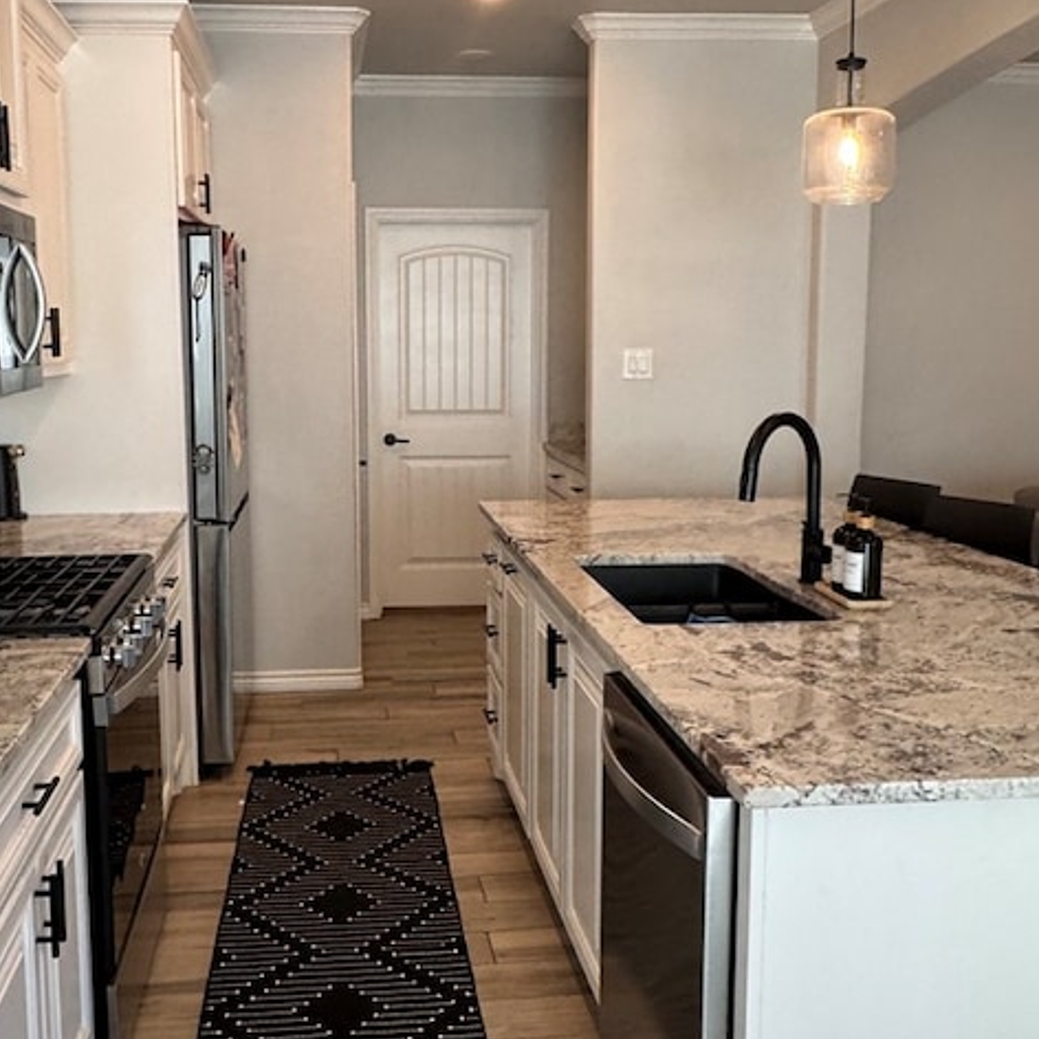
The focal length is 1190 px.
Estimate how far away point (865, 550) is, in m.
2.307
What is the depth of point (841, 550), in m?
2.375
